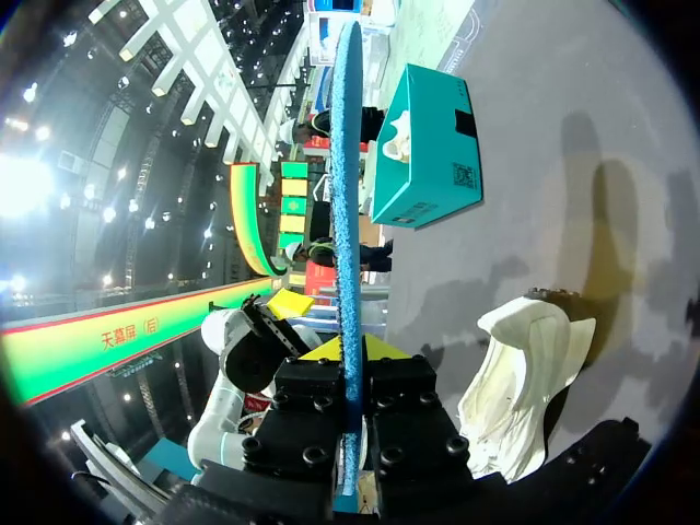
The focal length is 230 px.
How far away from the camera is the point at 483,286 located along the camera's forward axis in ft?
1.103

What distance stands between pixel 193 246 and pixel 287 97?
6.580 meters

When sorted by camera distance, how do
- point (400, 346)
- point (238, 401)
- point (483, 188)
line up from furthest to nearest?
1. point (400, 346)
2. point (238, 401)
3. point (483, 188)

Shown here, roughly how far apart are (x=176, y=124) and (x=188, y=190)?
2019 mm

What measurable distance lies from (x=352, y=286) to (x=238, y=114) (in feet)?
28.151

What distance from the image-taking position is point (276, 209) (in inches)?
312.20

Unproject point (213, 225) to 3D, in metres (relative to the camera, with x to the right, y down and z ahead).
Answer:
(-4.624, -0.840, 6.588)

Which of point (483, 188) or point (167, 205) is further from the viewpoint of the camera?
point (167, 205)

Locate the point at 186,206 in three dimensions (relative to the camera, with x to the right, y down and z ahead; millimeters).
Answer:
(-4828, -1299, 5296)

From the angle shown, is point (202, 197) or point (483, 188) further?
point (202, 197)

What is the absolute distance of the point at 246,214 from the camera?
7.116 meters

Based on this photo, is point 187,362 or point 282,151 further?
point 282,151

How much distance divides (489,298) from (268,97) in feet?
31.481

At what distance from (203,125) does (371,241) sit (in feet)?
19.758

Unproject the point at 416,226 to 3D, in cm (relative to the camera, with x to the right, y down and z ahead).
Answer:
(18.1, -7.3, 66.9)

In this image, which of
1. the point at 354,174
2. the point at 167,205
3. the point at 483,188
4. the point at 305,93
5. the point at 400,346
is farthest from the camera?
the point at 305,93

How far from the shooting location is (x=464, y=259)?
409 mm

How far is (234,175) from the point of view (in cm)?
667.8

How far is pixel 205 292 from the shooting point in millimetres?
6088

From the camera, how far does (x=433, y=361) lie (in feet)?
1.549

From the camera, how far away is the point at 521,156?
0.248 metres

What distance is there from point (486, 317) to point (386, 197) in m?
0.583

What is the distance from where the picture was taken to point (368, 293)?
321.3cm
